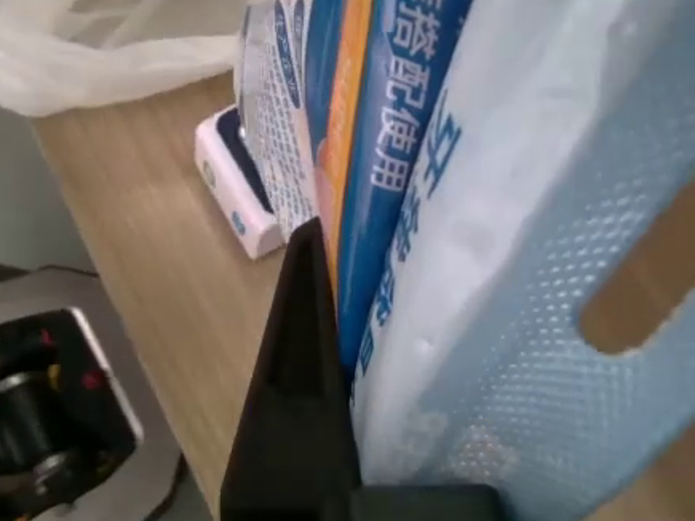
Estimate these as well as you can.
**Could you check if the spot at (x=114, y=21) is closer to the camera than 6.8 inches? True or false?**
false

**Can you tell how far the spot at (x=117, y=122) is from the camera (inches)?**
15.9 inches

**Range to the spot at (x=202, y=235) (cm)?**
38.8 centimeters

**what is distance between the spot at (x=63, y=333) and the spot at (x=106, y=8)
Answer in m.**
0.493 meters

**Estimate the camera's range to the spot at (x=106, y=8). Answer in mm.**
427 millimeters

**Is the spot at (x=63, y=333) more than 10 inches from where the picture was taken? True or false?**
true

